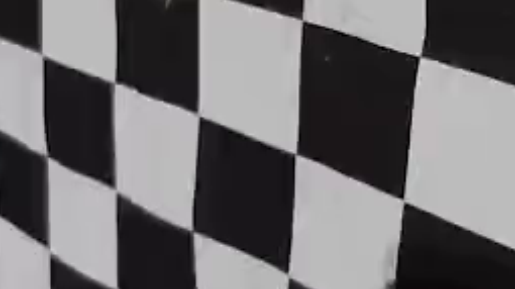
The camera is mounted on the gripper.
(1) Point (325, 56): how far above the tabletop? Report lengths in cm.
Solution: approx. 0.0cm
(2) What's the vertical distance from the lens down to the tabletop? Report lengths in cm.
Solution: approx. 11.4cm
